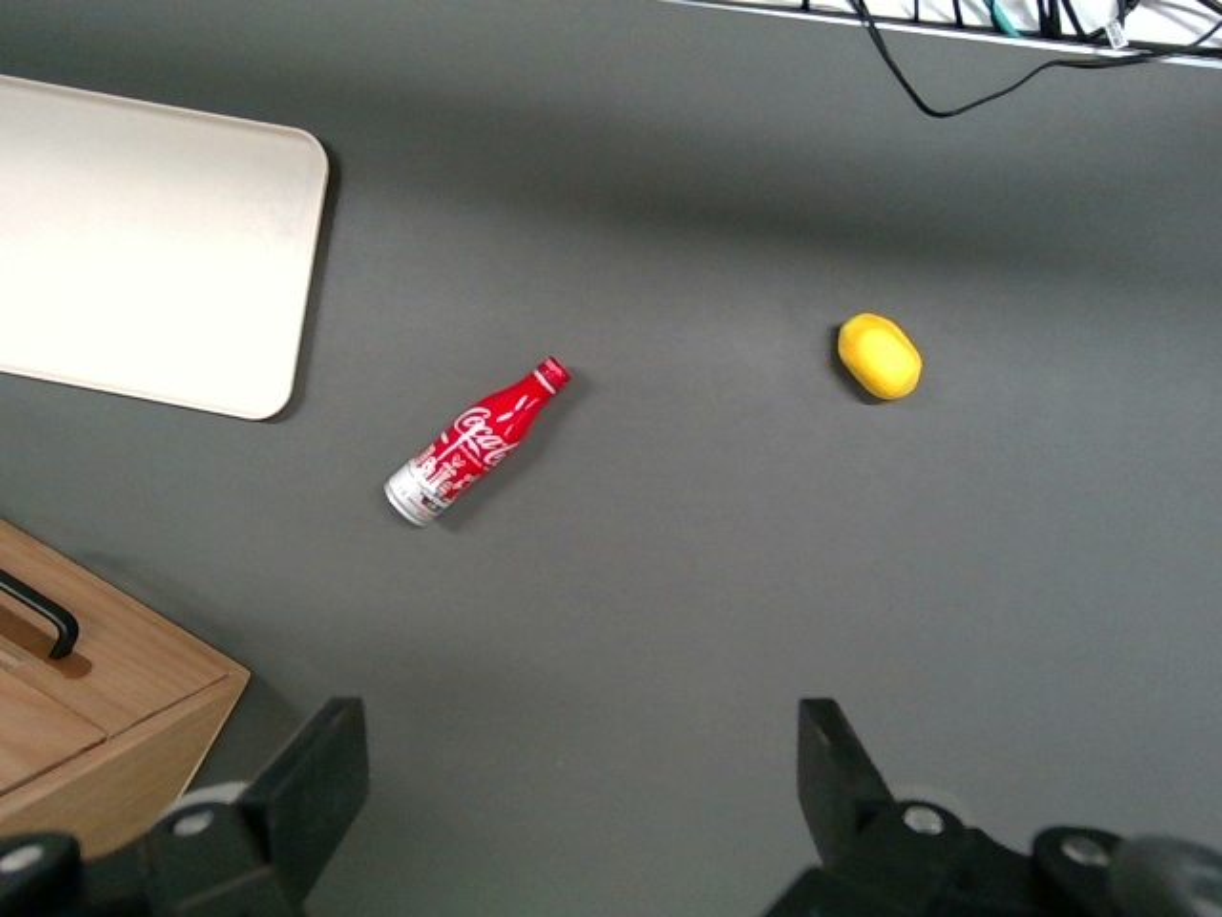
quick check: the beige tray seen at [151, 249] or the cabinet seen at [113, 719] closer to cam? the cabinet
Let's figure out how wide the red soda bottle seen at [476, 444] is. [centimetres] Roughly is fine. 5 cm
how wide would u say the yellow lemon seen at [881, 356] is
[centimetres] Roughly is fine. 9 cm
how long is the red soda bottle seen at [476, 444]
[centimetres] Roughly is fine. 19 cm
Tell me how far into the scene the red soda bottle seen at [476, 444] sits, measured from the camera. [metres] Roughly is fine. 0.64 m
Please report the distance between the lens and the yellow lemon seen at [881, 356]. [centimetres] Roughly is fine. 64 cm
